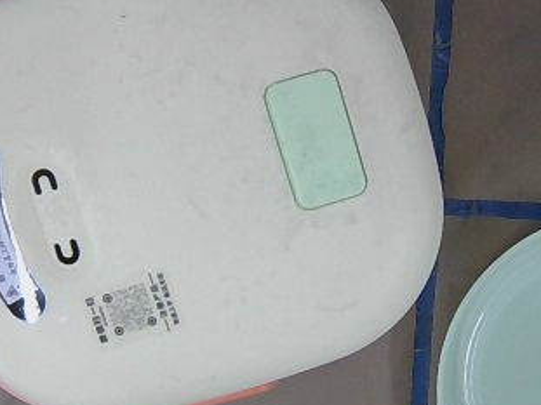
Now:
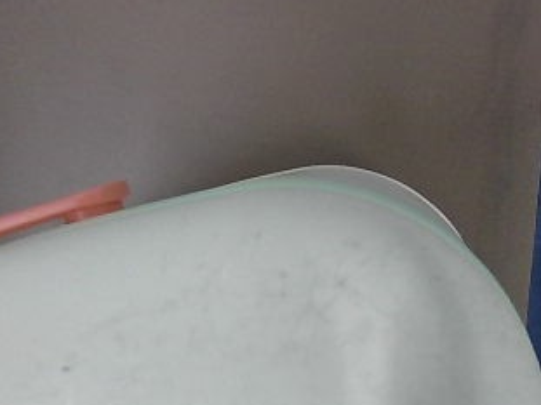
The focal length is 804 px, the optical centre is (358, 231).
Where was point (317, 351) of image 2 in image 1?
[267, 2]
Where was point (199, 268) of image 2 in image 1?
out of view
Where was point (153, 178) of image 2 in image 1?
hidden
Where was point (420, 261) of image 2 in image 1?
out of view
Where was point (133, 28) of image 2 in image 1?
out of view
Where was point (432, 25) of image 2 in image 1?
out of view
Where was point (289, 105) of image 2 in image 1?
out of view
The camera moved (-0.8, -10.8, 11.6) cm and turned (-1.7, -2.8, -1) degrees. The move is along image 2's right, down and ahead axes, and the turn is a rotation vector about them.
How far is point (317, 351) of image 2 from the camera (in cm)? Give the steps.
Same point in image 1: (267, 2)
Lens distortion: small
Without the rotation = (267, 2) rotated by (1.7, 2.8, 1) degrees = (310, -24)
Parallax in y = -24 − 351 = -375 px
Pixels from centre = -24 − 231 = -255 px
Depth = (focal length × move down − pixels from centre × move ahead) ÷ parallax = (804 × (-10.8) − (-255) × 11.6) ÷ (-375) = (-8683.2 − (-2958)) ÷ (-375) = -5725.2 ÷ (-375) = 15.3 cm
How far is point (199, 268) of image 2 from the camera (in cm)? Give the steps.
Same point in image 1: out of view, so can't triangulate
Depth ≈ 15.6 cm
